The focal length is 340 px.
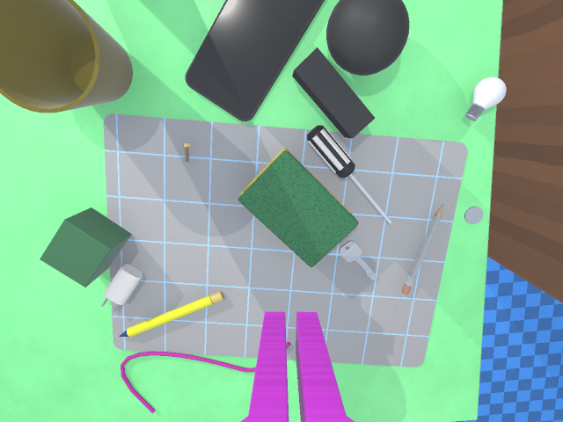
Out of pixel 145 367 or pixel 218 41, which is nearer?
pixel 218 41

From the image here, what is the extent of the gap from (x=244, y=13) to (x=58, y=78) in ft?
0.566

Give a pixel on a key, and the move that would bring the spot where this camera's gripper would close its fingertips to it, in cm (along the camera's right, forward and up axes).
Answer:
[354,256], offset (7.4, 23.9, -0.4)

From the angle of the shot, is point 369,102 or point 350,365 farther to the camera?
point 350,365

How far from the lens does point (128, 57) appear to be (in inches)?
12.44

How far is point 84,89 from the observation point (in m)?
0.320

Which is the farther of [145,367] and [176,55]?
[145,367]

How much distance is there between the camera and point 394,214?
35.8 cm

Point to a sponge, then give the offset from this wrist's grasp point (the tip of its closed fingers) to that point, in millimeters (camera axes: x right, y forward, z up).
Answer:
(297,208), offset (12, 193, 46)

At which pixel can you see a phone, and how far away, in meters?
(248, 52), 0.312 meters

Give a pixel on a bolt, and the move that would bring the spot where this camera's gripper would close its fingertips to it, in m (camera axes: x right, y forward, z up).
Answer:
[186, 151], offset (-0.095, 0.210, 0.102)

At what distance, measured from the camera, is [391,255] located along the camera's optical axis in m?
0.369

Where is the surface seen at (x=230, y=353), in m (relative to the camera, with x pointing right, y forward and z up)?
(-0.059, 0.396, -0.164)

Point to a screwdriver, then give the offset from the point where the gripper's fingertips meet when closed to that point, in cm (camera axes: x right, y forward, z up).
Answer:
(336, 158), offset (4.8, 19.8, 9.3)

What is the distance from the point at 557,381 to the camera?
1.246 metres

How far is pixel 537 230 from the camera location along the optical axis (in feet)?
2.361

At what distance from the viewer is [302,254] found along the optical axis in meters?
0.329

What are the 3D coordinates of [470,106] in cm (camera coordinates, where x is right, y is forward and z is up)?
(18.3, 33.4, 10.1)

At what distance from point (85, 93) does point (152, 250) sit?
174 mm

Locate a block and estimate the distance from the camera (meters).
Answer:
(332, 94), 0.292 meters

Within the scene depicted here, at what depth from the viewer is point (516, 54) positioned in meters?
0.736

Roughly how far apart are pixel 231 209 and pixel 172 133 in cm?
9.4

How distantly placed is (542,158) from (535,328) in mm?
799
